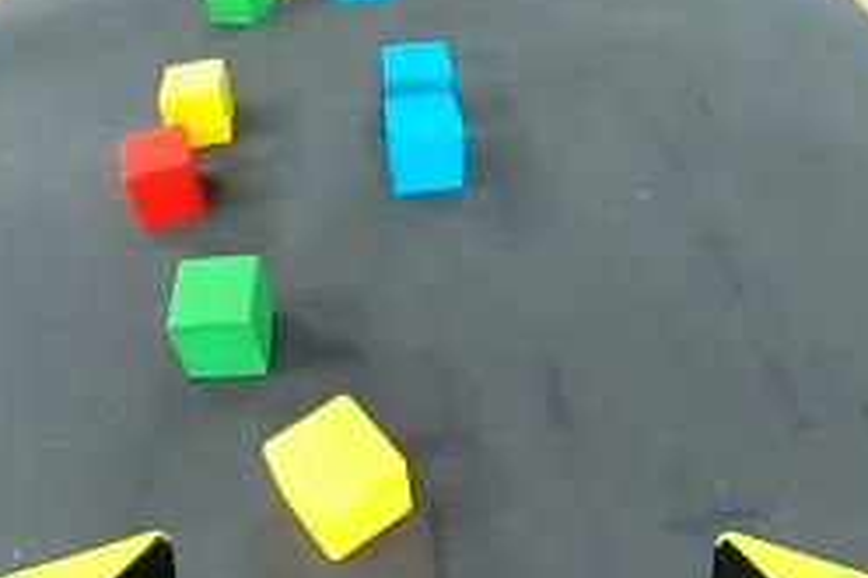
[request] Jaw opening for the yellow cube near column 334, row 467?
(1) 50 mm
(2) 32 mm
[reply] (2) 32 mm
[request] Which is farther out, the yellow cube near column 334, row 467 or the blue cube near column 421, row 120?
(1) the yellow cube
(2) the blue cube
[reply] (2) the blue cube
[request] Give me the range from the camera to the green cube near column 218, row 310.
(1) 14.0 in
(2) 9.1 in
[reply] (2) 9.1 in
